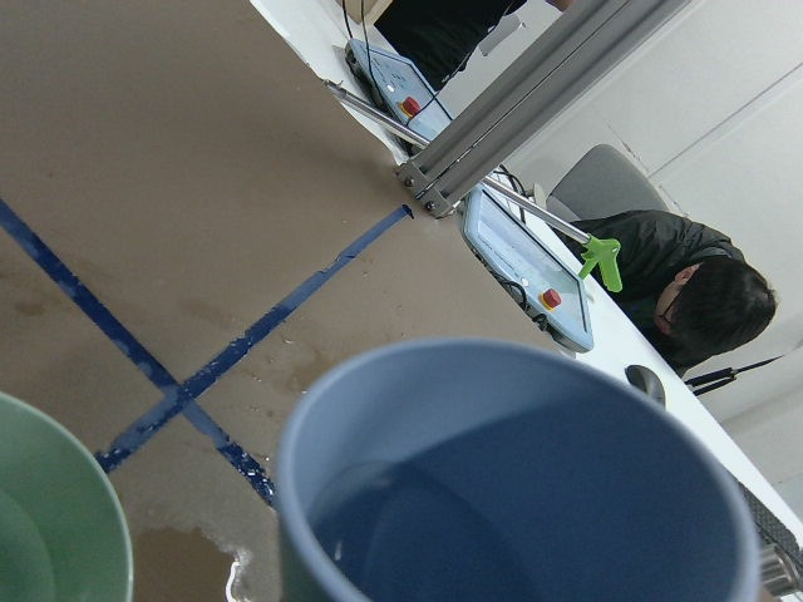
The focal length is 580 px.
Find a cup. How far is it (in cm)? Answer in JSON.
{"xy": [453, 469], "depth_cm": 16.0}
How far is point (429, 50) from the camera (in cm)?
152.3
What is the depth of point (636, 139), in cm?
231.8
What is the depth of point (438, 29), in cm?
149.9
